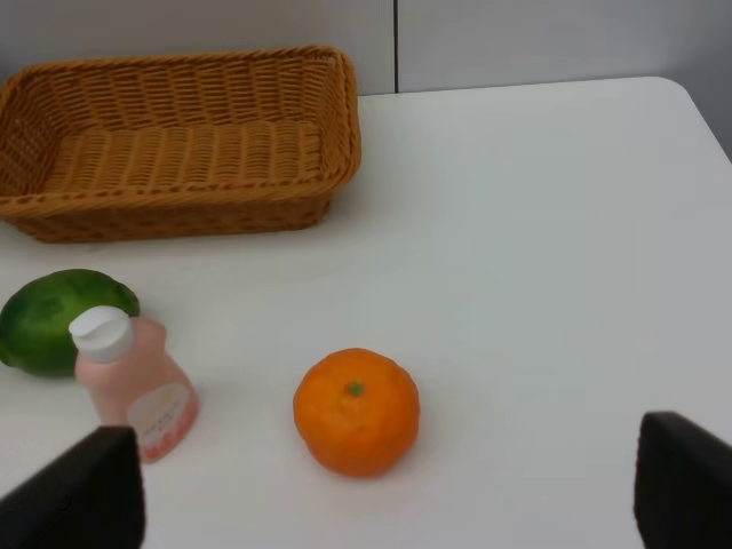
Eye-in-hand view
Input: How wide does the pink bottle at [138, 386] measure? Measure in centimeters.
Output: About 5 cm
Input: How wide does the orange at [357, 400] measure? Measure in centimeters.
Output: About 7 cm
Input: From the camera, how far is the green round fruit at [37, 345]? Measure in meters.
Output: About 0.43 m
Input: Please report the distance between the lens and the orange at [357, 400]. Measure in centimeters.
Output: About 38 cm
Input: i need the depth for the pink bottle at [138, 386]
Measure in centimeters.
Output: About 38 cm
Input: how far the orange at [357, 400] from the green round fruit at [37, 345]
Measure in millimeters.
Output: About 202 mm
